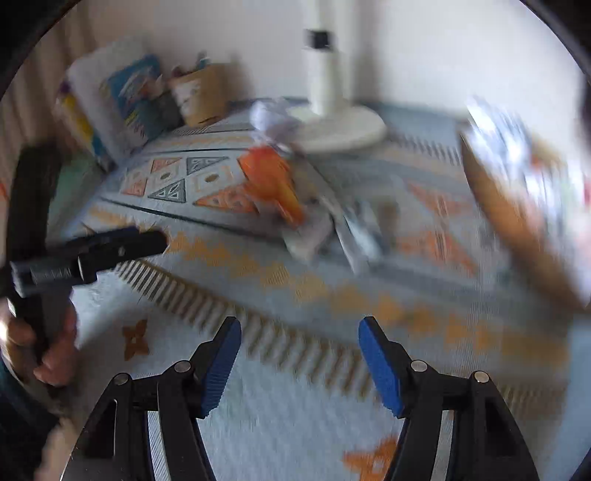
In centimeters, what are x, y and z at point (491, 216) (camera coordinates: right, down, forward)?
(13.7, -3.2, 11.6)

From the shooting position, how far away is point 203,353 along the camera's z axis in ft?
0.262

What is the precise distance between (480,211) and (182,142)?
464 mm

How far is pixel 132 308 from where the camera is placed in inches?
6.49

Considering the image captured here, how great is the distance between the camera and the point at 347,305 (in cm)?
14.7

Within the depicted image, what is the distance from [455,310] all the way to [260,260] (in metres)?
0.151

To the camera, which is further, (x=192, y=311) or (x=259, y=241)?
(x=259, y=241)

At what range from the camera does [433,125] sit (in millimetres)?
259

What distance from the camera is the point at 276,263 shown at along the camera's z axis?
17.1cm

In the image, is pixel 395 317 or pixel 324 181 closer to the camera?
pixel 395 317

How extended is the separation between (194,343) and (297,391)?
7.9 cm

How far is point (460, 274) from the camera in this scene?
145 mm

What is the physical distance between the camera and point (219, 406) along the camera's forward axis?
0.118 meters

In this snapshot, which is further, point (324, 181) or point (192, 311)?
point (324, 181)

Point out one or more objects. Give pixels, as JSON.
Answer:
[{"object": "books", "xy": [122, 96]}]

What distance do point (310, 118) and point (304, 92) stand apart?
109mm

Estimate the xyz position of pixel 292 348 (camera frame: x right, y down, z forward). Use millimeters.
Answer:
(-4, 54, 136)

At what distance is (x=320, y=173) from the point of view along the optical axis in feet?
0.737
